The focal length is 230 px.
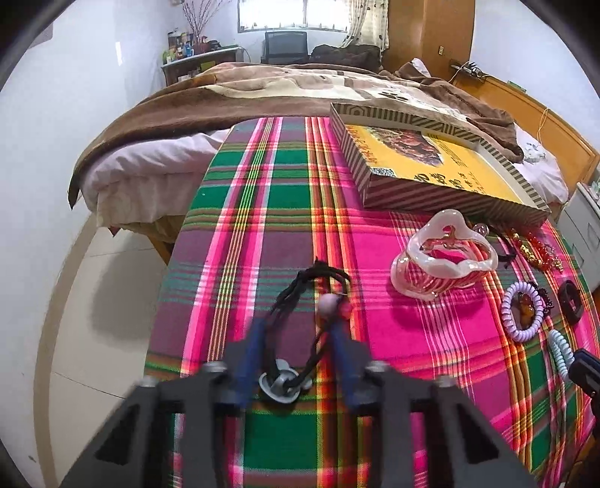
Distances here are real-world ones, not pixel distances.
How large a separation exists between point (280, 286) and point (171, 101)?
23.53 inches

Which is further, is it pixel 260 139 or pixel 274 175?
pixel 260 139

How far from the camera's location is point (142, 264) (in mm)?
780

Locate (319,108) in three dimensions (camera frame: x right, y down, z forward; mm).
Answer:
(53, -380, 473)

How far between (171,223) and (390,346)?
470 mm

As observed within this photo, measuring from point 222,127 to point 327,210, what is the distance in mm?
339

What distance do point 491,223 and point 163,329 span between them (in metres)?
0.33

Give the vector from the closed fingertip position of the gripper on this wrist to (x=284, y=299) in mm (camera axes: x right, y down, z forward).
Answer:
(-8, -13, 7)

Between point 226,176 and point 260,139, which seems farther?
point 260,139

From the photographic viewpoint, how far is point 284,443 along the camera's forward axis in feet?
0.29

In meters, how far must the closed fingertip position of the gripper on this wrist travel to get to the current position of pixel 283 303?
0.01

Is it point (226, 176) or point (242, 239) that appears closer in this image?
point (242, 239)

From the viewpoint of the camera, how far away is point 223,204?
19.4cm

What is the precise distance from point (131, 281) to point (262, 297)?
2.846 ft

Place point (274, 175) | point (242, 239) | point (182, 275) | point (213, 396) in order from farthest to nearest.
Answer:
point (274, 175) → point (242, 239) → point (182, 275) → point (213, 396)

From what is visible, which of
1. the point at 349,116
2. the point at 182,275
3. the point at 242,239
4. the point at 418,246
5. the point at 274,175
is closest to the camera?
the point at 418,246

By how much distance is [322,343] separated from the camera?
0.405 feet

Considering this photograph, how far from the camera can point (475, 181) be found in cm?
24.0

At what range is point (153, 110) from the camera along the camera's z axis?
0.39m

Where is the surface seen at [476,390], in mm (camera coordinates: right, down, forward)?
(116, 83, 98)

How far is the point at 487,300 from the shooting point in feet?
0.45

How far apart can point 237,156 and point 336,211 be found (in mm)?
148

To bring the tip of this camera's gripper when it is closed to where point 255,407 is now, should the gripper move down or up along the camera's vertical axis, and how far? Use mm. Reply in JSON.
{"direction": "down", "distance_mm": 40}

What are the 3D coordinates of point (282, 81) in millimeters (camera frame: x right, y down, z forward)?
(-53, -607, 595)

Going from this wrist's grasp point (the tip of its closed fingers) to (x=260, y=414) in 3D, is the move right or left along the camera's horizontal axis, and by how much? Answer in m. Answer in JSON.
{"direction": "left", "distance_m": 0.019}

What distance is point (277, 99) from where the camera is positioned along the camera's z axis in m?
0.52

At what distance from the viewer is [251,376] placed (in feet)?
0.28
